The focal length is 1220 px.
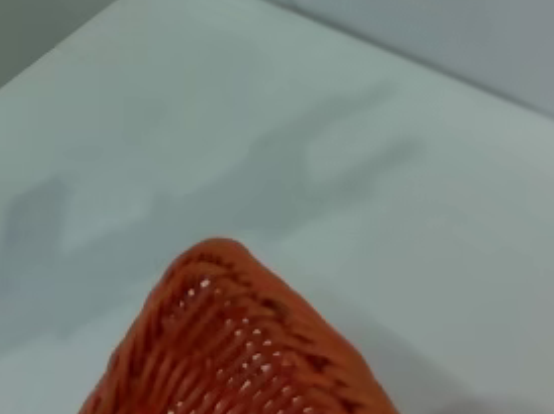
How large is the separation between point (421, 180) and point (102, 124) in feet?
0.848

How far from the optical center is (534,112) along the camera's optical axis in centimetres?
59.7

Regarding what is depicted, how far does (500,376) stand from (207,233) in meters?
0.201

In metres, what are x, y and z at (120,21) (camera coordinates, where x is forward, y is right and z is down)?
(0.877, -0.114, -0.135)

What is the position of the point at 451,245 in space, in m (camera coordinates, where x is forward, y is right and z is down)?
(0.565, 0.079, 0.017)

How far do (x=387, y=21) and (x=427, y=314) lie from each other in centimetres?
17.9

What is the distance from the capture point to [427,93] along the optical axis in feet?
2.126

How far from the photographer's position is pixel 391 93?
2.175 feet

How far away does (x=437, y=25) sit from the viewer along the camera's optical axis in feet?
1.977

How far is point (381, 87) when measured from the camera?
0.672 metres

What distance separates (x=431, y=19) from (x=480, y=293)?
14.5 cm

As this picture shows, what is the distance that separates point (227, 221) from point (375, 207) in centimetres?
8.7

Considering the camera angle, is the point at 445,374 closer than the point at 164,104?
Yes

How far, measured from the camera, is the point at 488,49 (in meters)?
0.580

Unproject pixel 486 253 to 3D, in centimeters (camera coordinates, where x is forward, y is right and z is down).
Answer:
(55.3, 9.2, 2.0)

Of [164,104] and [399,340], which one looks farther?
[164,104]

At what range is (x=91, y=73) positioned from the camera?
840 mm

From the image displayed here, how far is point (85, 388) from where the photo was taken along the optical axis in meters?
0.608

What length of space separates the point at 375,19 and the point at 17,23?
0.665 m

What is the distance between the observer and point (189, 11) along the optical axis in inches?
33.08
